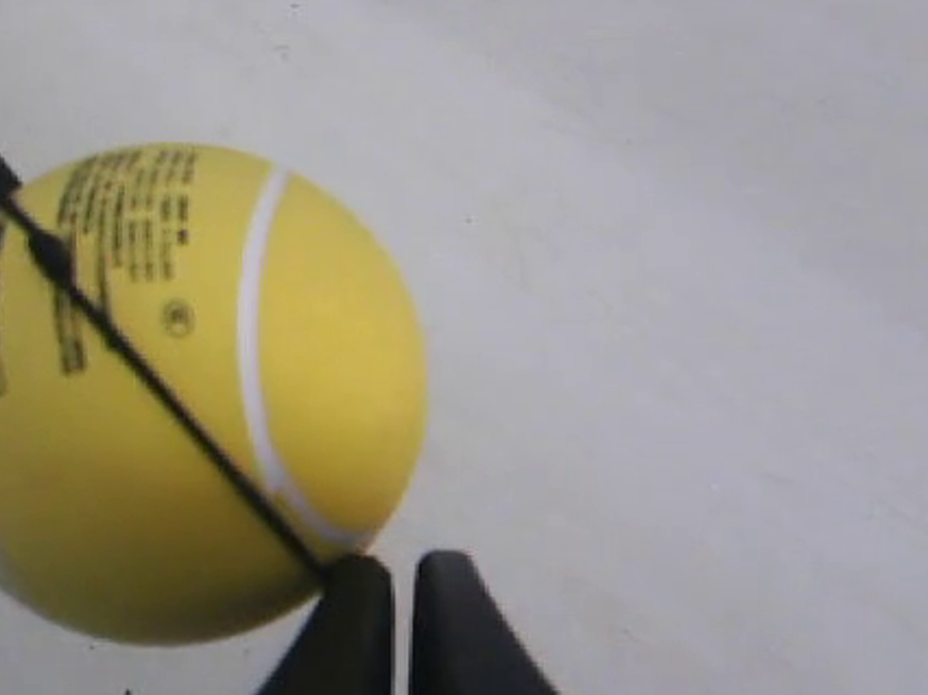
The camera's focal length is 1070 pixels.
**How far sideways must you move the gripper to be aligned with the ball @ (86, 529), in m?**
About 0.031 metres to the left.

